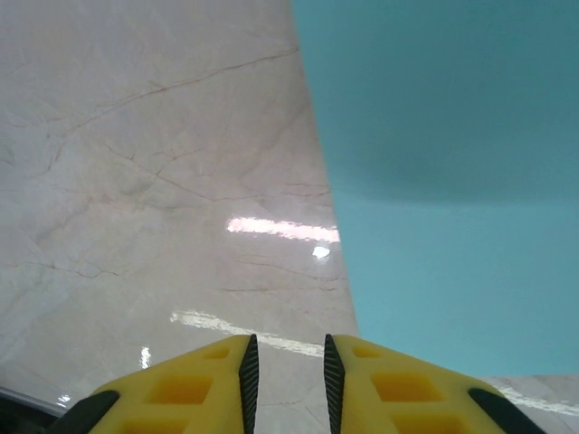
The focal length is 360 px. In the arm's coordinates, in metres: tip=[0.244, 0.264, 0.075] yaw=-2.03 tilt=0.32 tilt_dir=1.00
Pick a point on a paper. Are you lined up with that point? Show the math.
Paper: at (452, 181)
Where the gripper would land: (338, 240)
Gap right in the image ≈ 0.039 m
Gap up in the image ≈ 0.031 m
Image right, in the arm's axes = (cos(yaw), sin(yaw)) = (cos(-2.03), sin(-2.03)) = (-0.443, -0.896)
Image up, in the arm's axes = (-sin(yaw), cos(yaw)) = (0.896, -0.443)
Move = gap right × image right + gap up × image up = 0.039 × (-0.443, -0.896) + 0.031 × (0.896, -0.443) = (0.010, -0.049) m
Target = tip + move = (0.244, 0.264) + (0.010, -0.049) = (0.254, 0.215) m
Length of the move = √(0.010² + (-0.049)²) = 0.050 m
Lined up (within 0.02 m)? 0.050 ≥ 0.02, so no
